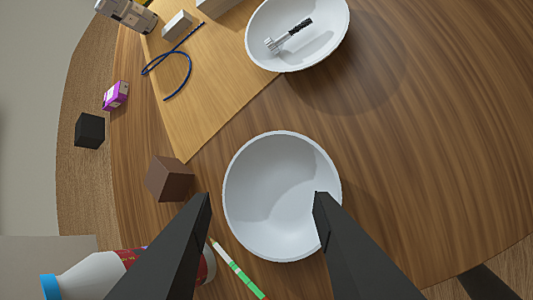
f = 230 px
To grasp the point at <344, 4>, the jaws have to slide right.
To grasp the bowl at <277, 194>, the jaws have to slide right.
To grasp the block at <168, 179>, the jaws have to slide left.
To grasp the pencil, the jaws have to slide left.
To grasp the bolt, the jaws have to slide right.
